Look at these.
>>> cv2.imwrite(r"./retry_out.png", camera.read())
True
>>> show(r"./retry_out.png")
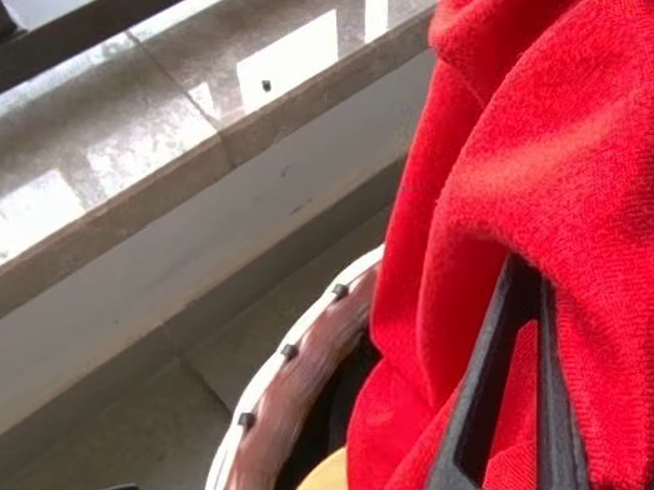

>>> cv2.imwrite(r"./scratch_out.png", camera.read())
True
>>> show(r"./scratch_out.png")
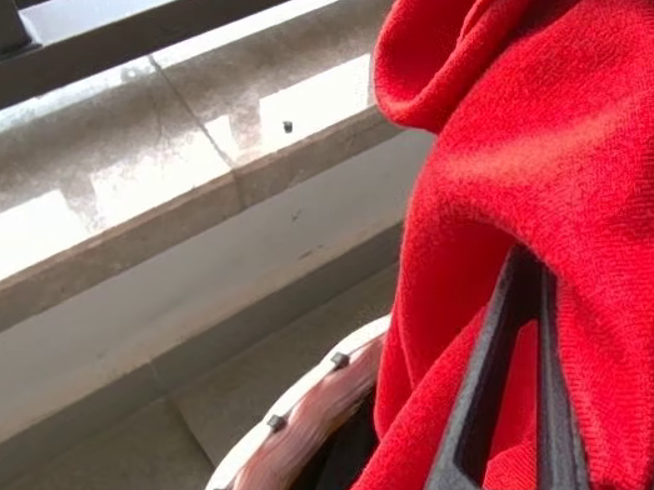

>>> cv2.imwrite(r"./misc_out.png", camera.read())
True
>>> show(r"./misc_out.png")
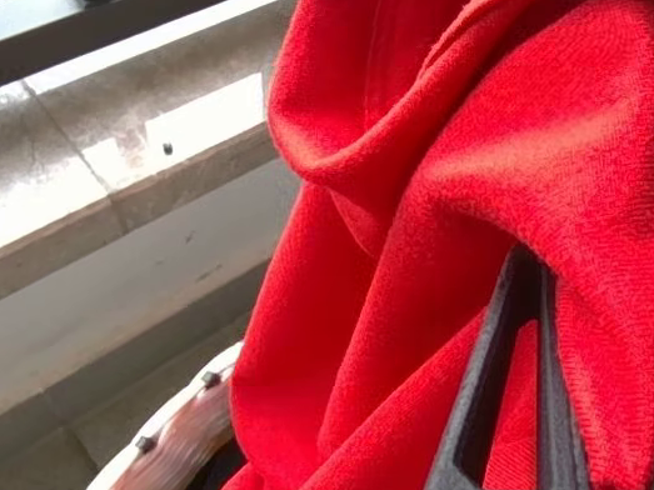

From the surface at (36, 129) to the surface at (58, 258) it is 3 in.
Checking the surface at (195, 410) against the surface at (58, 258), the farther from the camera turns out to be the surface at (58, 258).
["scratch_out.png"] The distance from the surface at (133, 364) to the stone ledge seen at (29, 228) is 8 in.
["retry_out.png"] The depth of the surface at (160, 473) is 29 in.
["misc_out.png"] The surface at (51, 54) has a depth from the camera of 21 in.
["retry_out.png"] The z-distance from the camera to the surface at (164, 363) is 31 in.
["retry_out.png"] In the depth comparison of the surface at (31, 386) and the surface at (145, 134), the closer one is the surface at (145, 134).
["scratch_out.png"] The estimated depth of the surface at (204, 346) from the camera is 29 in.
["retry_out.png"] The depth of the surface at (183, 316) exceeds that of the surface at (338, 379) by 11 in.
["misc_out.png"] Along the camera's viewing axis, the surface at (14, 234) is 20 in out.
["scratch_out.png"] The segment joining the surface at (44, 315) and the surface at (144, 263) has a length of 3 in.
